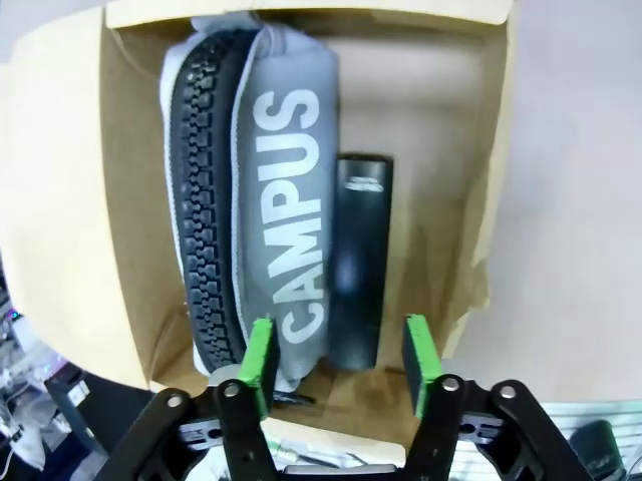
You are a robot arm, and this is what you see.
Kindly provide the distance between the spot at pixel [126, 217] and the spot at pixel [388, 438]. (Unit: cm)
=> Somewhere around 20.2 centimeters.
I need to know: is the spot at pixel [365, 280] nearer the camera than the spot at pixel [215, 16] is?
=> no
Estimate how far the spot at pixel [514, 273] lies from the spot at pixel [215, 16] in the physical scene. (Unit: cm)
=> That's roughly 22.5 centimeters.
